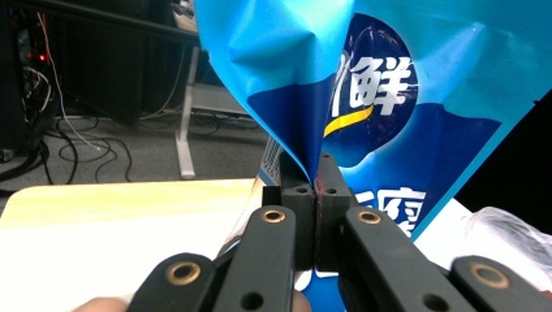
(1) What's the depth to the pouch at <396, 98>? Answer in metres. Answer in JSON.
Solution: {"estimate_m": 0.14}
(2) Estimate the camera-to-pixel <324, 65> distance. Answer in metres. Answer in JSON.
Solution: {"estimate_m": 0.08}
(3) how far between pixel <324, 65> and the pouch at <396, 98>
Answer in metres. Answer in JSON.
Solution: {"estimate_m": 0.08}
